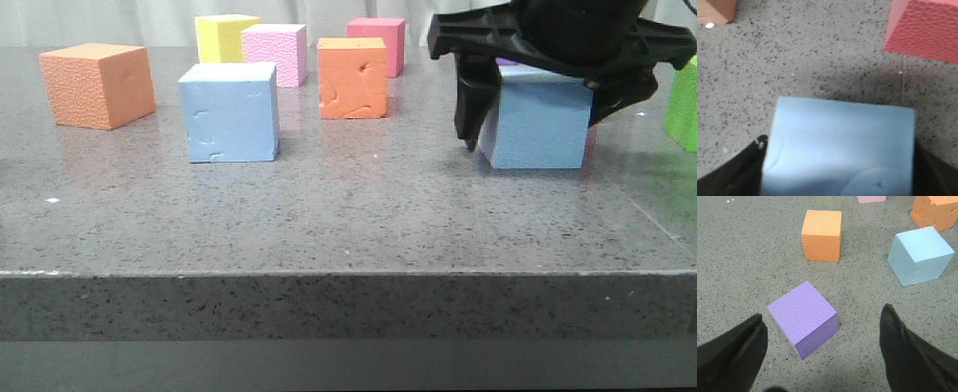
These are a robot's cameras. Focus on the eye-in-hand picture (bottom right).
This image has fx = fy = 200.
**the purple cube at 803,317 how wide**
approximately 6.1 centimeters

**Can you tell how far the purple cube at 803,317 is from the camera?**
approximately 22.6 centimeters

